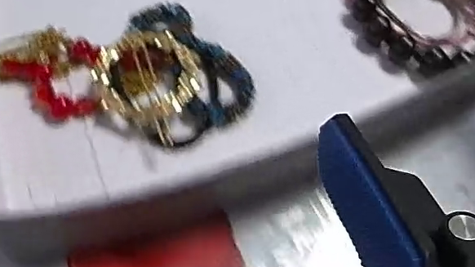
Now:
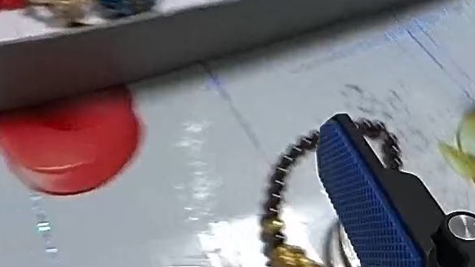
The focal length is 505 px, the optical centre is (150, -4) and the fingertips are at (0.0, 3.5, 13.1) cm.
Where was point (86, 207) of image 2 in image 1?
out of view
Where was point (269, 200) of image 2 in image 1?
out of view
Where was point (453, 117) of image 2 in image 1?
out of view
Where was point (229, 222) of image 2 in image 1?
out of view
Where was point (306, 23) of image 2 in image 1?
[413, 120]
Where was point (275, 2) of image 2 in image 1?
[391, 113]
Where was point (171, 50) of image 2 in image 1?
[276, 174]
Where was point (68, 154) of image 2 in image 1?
out of view
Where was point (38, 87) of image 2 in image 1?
[124, 230]
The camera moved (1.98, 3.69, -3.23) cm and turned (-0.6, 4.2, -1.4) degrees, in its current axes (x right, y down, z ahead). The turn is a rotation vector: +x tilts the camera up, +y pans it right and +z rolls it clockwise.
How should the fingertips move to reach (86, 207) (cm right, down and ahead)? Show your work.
Match in image 1: out of view, so can't triangulate
Depth ≈ 15.1 cm
Right of the camera ≈ -2.1 cm
Down from the camera ≈ 6.8 cm
Offset = (right, down, depth) − fingertips = (-2.1, 6.8, 15.1) − (0.0, 3.5, 13.1) = (-2.1, 3.3, 2.0) cm
Between the fingers? no
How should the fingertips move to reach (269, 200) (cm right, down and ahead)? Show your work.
Match in image 1: out of view, so can't triangulate
Depth ≈ 15.5 cm
Right of the camera ≈ 4.0 cm
Down from the camera ≈ 6.8 cm
Offset = (right, down, depth) − fingertips = (4.0, 6.8, 15.5) − (0.0, 3.5, 13.1) = (4.0, 3.3, 2.4) cm
Between the fingers? no
